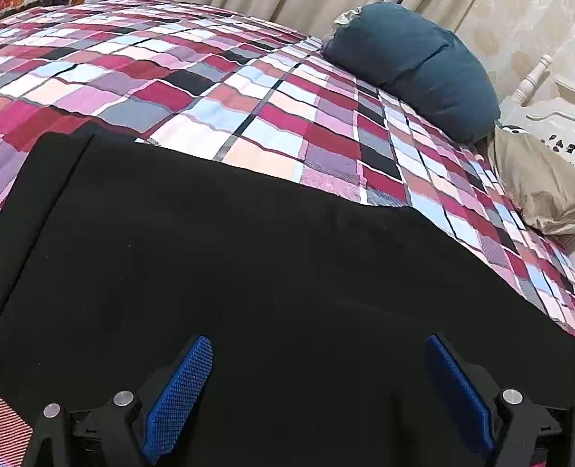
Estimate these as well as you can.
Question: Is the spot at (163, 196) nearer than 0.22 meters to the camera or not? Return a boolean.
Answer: True

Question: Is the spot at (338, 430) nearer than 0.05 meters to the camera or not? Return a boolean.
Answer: False

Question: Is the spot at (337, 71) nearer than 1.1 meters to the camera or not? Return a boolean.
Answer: True

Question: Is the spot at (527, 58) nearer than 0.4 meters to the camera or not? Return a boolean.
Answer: False

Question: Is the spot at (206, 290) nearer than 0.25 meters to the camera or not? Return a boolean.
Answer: True

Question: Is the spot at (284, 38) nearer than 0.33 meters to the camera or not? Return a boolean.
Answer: False

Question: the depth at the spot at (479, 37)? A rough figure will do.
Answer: Depth: 1.04 meters.

